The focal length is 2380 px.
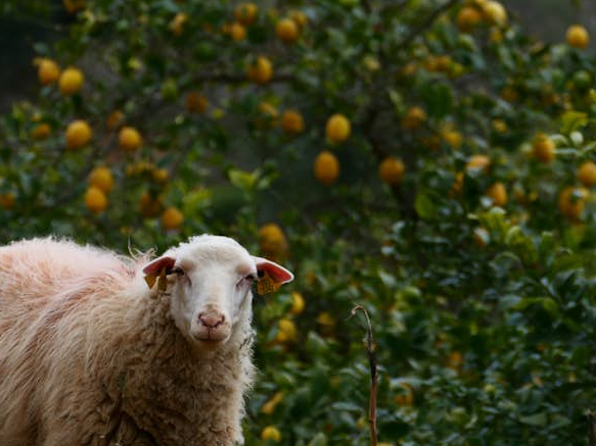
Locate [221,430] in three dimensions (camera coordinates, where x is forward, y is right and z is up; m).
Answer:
(6.08, -0.20, -0.53)

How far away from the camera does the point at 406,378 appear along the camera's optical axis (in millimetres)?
8538

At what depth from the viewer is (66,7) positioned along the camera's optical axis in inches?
461

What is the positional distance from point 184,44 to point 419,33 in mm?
1525

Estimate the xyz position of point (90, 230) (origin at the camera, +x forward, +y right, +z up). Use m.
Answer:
(11.63, -1.01, -0.03)

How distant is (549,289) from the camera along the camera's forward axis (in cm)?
765

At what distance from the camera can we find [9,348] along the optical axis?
645cm

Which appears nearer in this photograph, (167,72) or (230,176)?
(230,176)

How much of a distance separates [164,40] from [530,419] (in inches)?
178

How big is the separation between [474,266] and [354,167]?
10575 mm

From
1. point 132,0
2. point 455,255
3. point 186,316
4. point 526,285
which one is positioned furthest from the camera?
point 132,0

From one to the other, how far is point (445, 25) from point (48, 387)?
6.58 meters

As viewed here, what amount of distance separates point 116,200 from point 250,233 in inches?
106

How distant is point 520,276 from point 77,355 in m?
2.71

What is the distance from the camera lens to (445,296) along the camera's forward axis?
9.78 metres

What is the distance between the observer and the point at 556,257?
792 cm

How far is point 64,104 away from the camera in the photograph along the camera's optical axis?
11.5 m

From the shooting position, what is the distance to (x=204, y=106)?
12236mm

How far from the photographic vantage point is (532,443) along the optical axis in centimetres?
824

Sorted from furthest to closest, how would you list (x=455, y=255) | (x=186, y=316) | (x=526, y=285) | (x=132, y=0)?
(x=132, y=0)
(x=455, y=255)
(x=526, y=285)
(x=186, y=316)

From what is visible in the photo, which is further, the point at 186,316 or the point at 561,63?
the point at 561,63

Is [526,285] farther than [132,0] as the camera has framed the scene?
No

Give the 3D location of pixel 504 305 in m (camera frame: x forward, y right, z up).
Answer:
(7.78, 0.68, -0.27)
